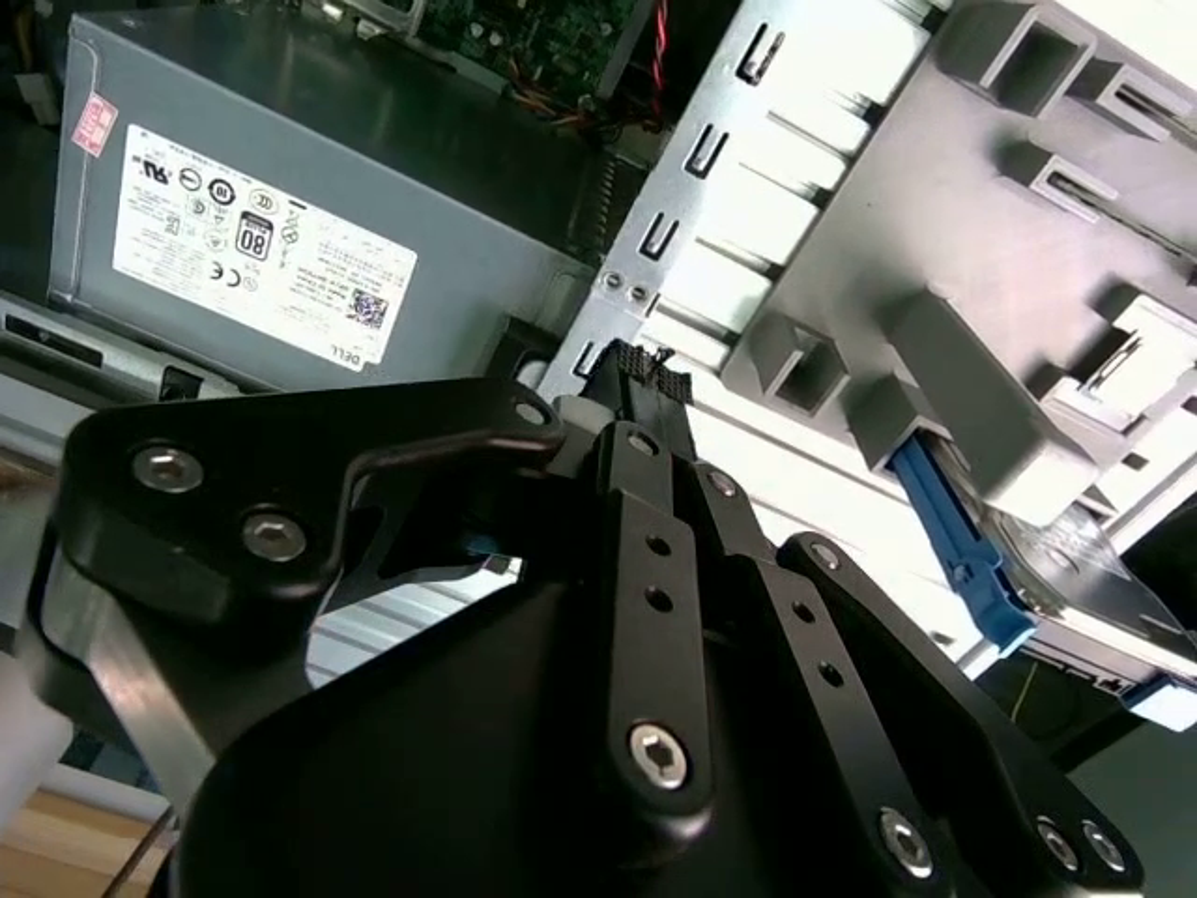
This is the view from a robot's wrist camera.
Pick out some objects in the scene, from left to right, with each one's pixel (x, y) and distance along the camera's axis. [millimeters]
gray power supply: [277, 199], 193 mm
green circuit board: [563, 49], 294 mm
blue plastic drive bracket: [971, 564], 284 mm

